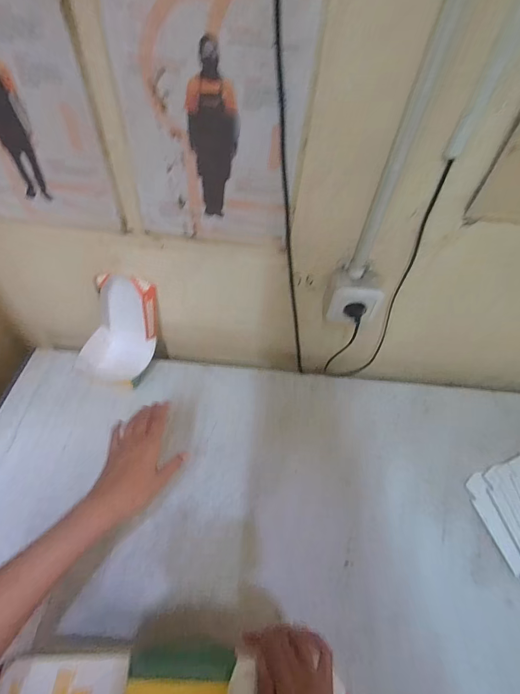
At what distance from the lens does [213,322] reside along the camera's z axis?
2.240 ft

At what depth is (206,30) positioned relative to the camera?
13.09 inches

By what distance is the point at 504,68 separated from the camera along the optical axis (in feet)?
1.08

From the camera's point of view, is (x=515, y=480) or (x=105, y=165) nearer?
(x=105, y=165)

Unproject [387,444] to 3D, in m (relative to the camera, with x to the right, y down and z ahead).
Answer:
(0.224, 0.170, 0.606)

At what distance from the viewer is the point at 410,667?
43.2 cm

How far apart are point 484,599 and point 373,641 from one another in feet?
0.57

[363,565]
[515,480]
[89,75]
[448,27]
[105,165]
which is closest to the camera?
[448,27]

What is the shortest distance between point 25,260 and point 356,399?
2.087 feet

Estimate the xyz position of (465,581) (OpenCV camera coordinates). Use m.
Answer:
(0.293, 0.334, 0.493)

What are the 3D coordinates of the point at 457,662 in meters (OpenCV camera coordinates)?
(0.250, 0.398, 0.439)

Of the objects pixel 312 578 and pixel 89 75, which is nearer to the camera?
pixel 89 75

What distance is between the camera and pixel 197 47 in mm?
343

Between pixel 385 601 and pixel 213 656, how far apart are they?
0.23 m

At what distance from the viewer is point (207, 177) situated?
1.466 ft

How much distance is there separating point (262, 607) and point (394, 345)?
0.51 meters

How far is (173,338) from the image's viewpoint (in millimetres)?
707

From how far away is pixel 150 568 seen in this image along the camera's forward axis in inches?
18.40

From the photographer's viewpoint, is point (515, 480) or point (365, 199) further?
point (515, 480)

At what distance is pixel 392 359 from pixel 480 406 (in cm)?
18.3

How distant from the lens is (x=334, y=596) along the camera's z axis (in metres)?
0.47

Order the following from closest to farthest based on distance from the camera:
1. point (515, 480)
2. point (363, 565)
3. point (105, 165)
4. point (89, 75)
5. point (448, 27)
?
point (448, 27) < point (89, 75) < point (105, 165) < point (363, 565) < point (515, 480)

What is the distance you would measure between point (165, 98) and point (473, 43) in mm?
313
